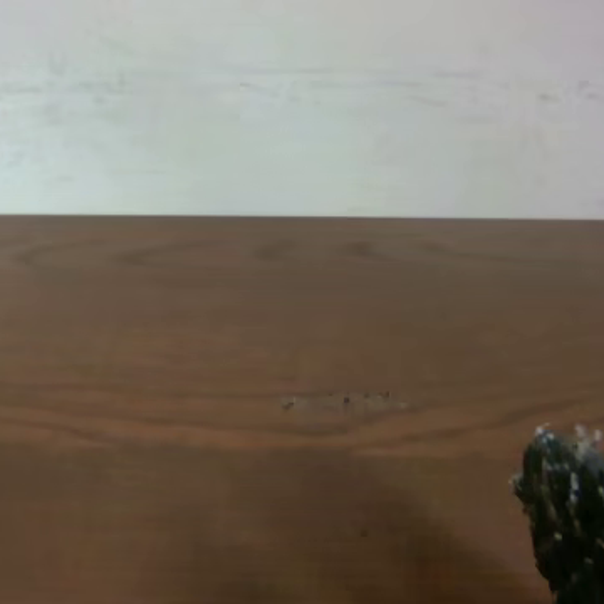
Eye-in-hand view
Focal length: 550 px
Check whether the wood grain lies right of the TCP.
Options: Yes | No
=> No
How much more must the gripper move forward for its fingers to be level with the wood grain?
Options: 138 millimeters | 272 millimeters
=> 272 millimeters
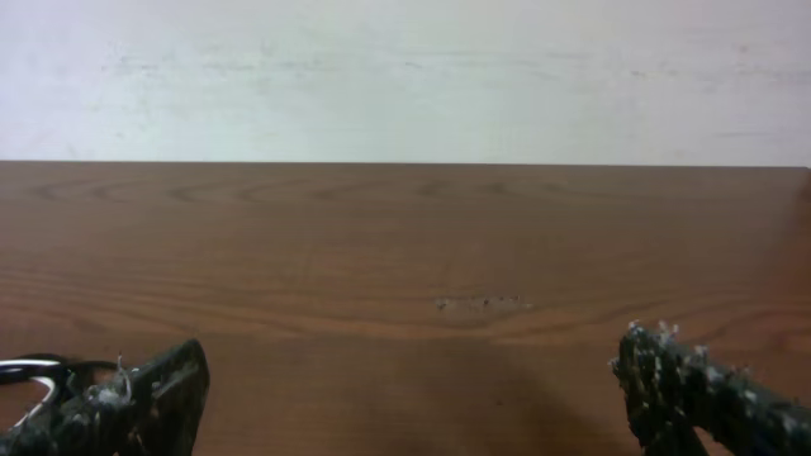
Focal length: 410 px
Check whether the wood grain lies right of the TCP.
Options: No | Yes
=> No
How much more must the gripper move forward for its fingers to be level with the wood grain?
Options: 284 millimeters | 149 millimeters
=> 284 millimeters
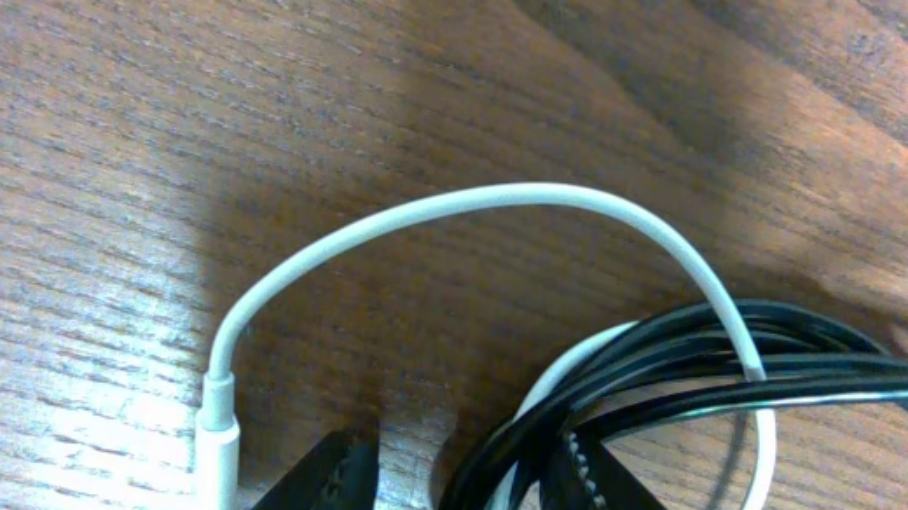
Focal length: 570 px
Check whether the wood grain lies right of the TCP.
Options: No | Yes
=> No
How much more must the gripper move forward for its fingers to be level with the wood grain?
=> 16 millimeters
